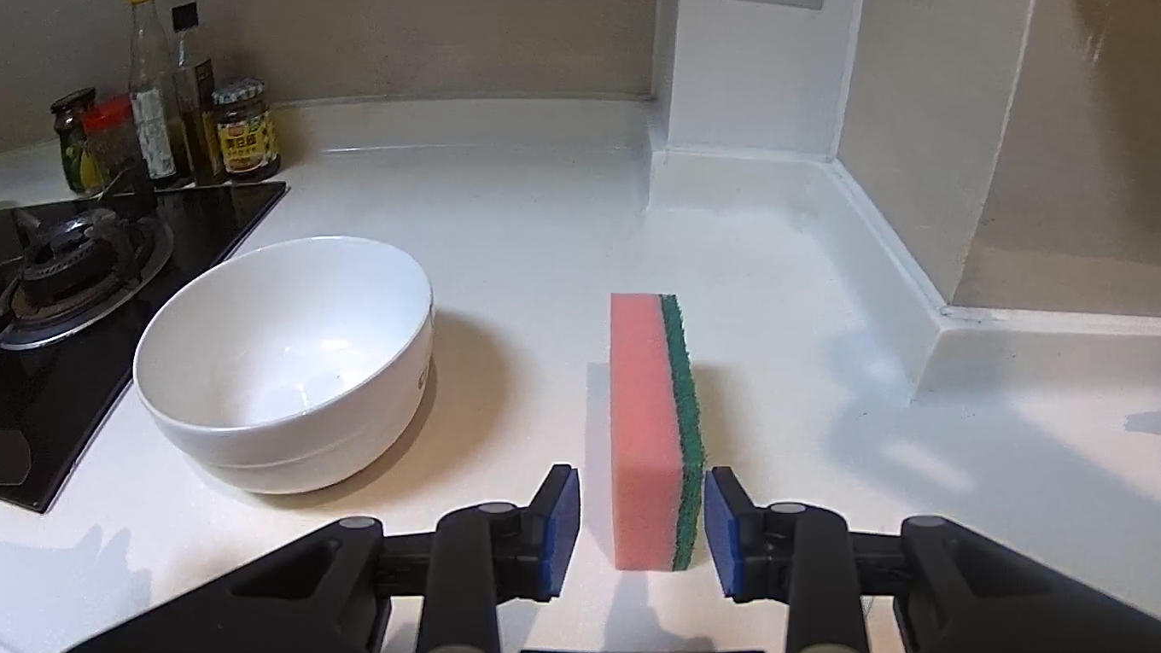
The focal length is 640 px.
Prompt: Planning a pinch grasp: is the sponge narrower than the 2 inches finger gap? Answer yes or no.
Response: Yes.

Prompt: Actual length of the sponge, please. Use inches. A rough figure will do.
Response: 5 inches.

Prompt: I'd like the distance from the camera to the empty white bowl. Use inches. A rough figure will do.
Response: 13 inches.

